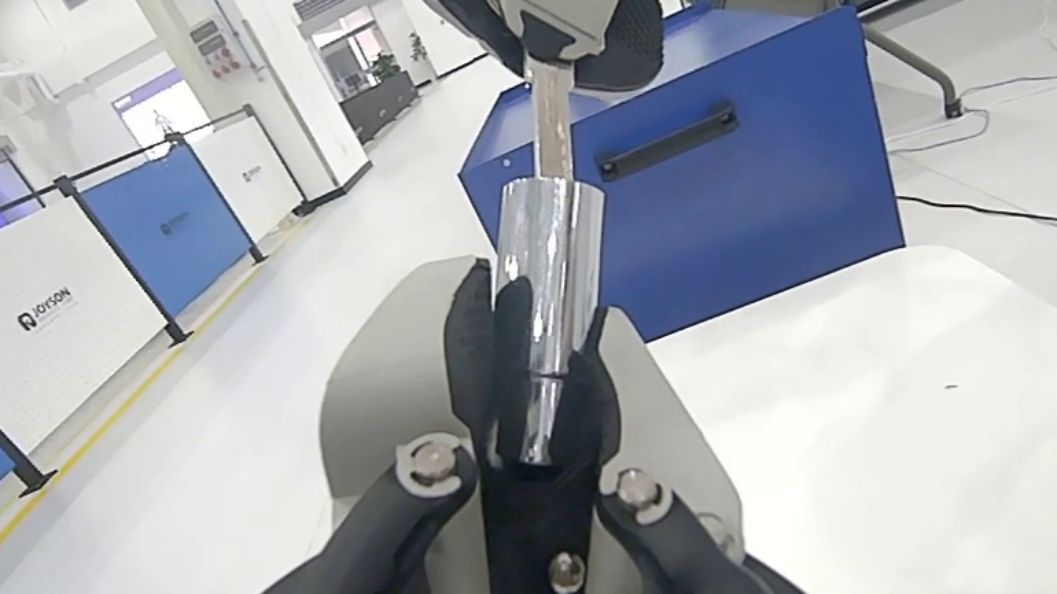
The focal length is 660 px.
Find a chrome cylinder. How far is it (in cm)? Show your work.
Pixel: (551, 221)
Edge pixels: (537, 464), (552, 178)
Span in pixels = √((552 − 537)² + (464 − 178)²) = 286 px
Physical span ≈ 5.0 cm
Depth = focal length × physical span / span in pixels = 660 × 5.0 / 286 = 11.5 cm
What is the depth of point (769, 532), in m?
0.40
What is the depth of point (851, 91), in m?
0.62
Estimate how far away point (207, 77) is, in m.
5.38
